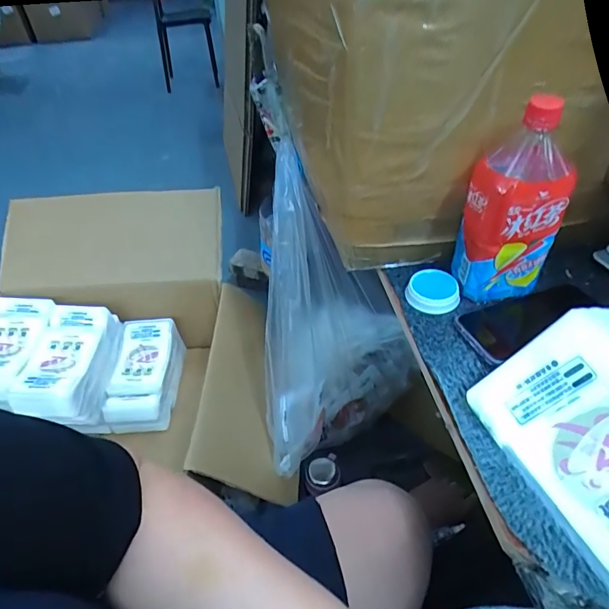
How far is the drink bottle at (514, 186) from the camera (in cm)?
46.6
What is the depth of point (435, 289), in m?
0.527
